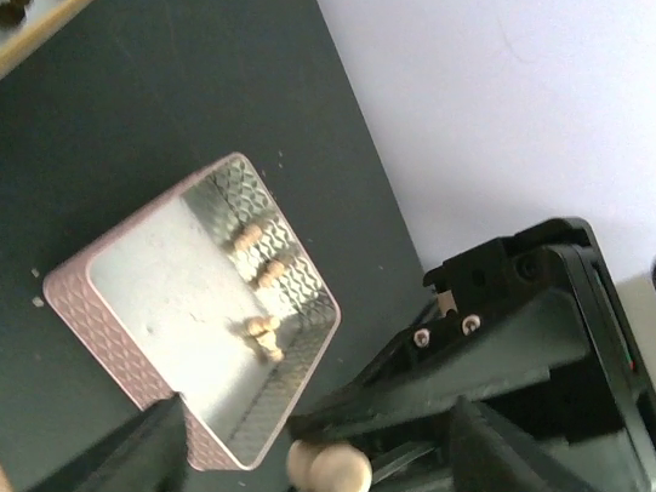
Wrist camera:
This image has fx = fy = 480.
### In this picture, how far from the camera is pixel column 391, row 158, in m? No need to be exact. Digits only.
0.73

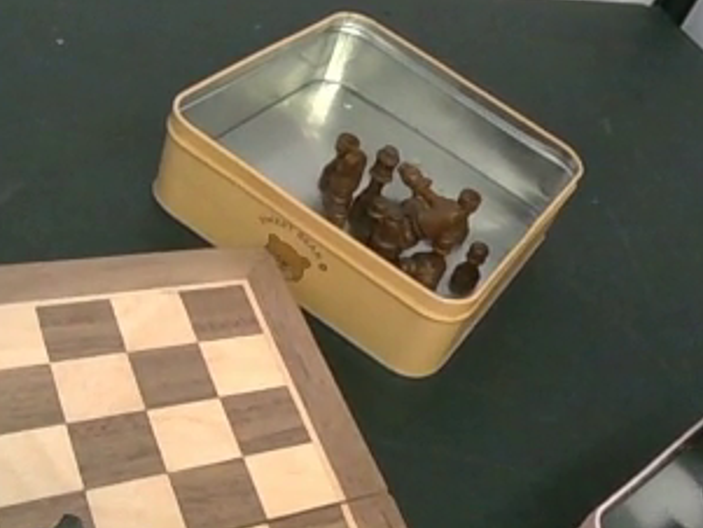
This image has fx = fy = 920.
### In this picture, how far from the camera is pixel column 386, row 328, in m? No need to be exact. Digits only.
0.44

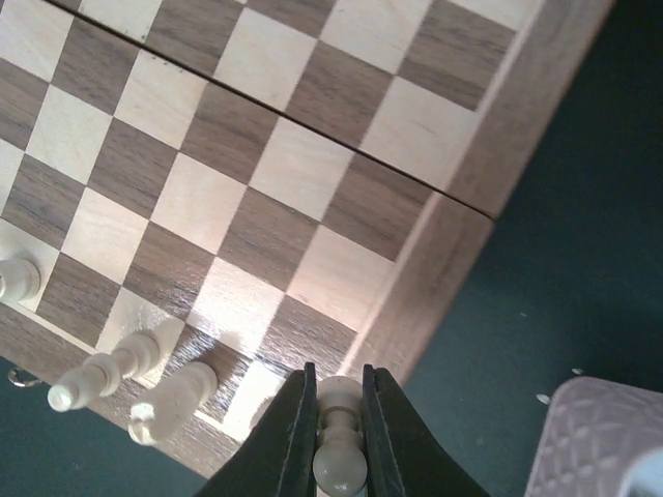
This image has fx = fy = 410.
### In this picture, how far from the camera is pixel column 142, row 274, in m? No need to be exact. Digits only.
0.16

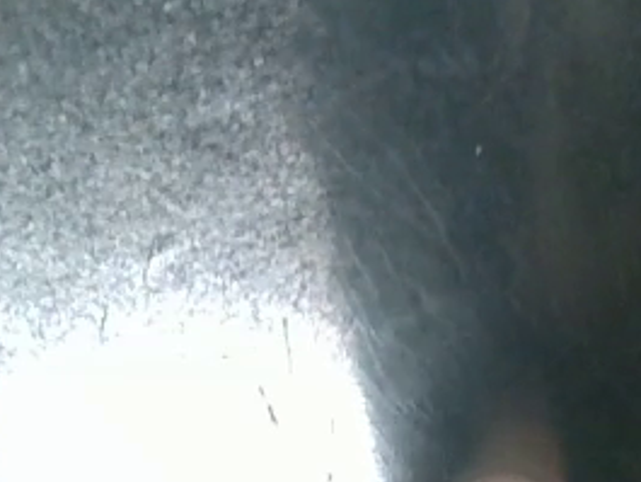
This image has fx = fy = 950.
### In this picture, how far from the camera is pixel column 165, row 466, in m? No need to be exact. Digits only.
0.12

